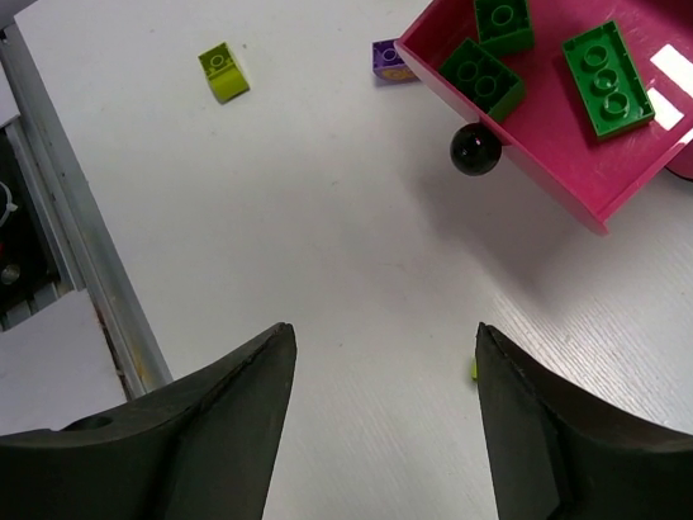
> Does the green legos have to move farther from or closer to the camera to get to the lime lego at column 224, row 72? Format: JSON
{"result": "farther"}
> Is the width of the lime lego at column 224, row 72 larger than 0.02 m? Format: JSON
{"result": true}
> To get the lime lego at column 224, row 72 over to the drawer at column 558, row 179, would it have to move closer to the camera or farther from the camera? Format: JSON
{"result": "closer"}
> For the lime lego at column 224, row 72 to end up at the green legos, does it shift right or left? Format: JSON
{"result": "right"}
